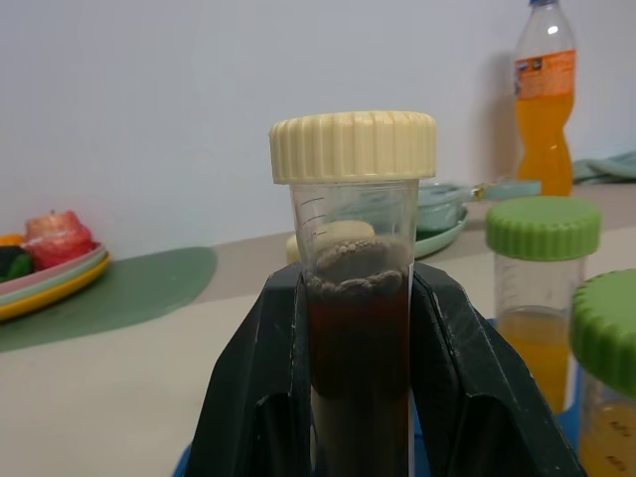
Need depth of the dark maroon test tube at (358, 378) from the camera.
approx. 7.9 cm
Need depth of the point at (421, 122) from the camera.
approx. 7.0 cm
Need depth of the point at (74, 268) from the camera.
approx. 44.0 cm
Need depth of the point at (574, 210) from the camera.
approx. 12.3 cm
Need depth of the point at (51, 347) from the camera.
approx. 35.4 cm
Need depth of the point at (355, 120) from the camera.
approx. 6.5 cm
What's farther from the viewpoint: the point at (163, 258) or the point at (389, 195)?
the point at (163, 258)
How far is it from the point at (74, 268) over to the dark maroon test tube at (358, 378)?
approx. 45.8 cm
